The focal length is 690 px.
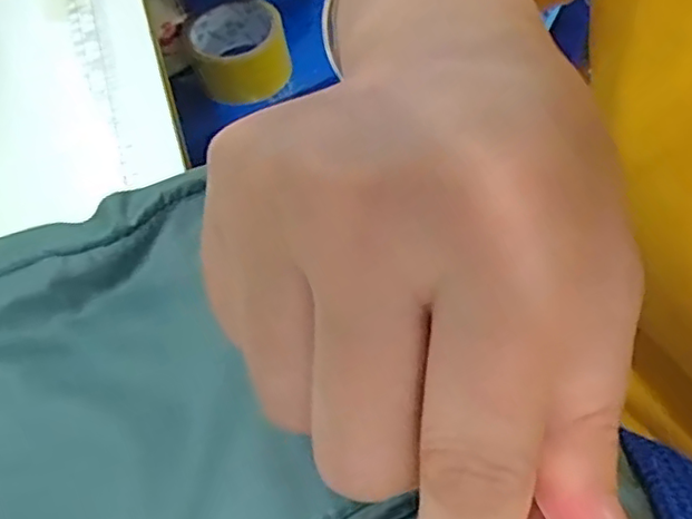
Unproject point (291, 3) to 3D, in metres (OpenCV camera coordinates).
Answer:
(-0.056, -0.260, 0.691)

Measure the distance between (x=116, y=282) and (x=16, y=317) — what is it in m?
0.035

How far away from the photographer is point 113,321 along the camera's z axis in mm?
248

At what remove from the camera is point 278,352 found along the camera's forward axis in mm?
129

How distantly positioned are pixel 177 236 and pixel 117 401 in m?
0.069

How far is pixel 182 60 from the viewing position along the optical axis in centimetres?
67.4

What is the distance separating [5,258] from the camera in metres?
0.244

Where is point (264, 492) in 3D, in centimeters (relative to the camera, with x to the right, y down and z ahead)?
(-2.3, 6.7, 20.1)

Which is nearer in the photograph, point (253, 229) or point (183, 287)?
point (253, 229)

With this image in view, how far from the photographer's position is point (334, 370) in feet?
0.390

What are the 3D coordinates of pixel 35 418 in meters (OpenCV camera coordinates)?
(-0.099, 0.050, 0.221)

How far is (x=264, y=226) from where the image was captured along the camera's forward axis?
125mm

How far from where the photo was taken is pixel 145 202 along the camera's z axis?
0.257 meters

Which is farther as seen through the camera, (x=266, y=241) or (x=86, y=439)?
(x=86, y=439)

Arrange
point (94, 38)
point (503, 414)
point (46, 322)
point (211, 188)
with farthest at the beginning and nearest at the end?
point (94, 38) → point (46, 322) → point (211, 188) → point (503, 414)

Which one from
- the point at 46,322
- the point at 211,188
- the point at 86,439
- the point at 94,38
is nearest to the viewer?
the point at 211,188

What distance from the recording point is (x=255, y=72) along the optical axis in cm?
65.2

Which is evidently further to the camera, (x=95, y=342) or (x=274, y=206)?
(x=95, y=342)

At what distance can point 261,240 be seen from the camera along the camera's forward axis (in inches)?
4.95

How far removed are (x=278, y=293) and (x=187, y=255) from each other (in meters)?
0.147

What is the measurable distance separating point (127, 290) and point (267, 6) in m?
0.491

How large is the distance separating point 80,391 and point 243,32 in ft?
1.786

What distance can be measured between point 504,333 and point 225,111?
1.939 ft
